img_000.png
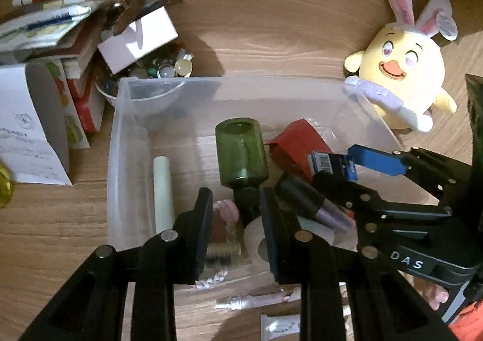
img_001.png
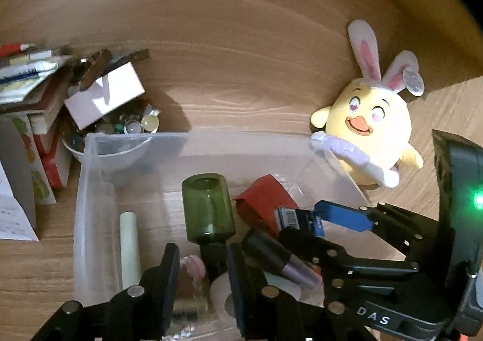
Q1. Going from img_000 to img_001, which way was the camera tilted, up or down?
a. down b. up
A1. b

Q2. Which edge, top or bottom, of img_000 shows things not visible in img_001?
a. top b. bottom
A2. b

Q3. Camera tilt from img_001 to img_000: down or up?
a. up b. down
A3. b

